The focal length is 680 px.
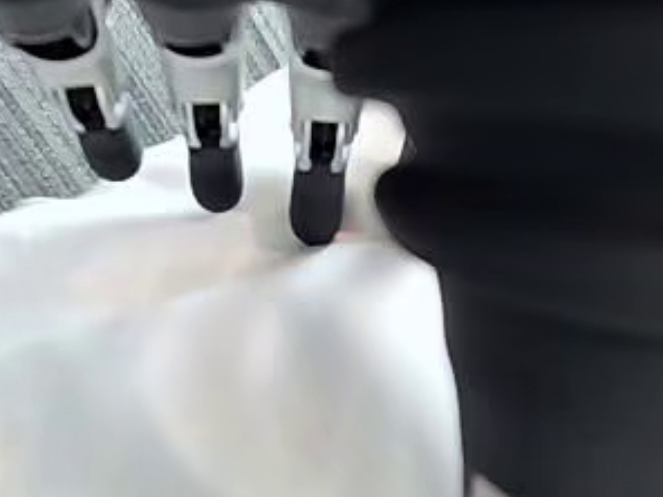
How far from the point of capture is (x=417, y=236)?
0.06 meters

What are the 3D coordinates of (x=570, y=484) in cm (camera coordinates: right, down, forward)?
(2.3, 2.3, 6.5)

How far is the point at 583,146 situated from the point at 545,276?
0.035 ft

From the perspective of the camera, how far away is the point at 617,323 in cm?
5.6

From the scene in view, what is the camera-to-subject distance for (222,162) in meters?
0.16

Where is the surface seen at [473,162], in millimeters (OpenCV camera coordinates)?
(12, -7, 58)

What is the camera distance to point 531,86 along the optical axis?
0.05m

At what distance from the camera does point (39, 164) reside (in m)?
0.58

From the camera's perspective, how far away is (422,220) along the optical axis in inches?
2.45

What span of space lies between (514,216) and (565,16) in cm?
1.5

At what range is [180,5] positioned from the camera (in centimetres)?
8.5

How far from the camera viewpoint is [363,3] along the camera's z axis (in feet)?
0.21

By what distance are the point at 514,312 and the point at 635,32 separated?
0.02 metres

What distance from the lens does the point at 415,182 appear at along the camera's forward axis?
0.06 m

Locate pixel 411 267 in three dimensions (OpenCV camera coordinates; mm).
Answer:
(17, 4, 150)
